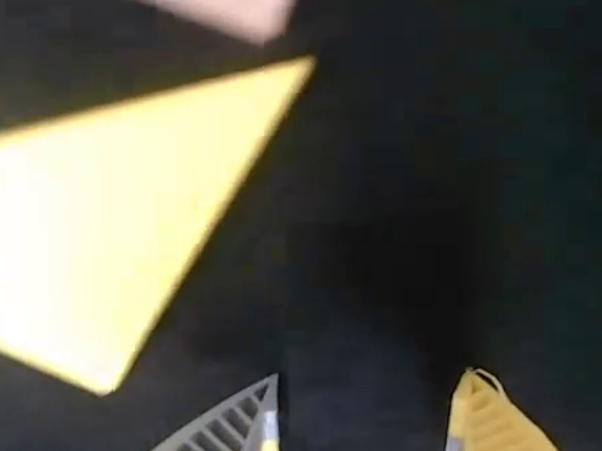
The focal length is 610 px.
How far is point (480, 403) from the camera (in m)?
0.11
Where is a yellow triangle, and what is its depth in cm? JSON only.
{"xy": [51, 237], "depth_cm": 11.8}
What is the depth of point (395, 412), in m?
0.14
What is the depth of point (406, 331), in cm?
12.8
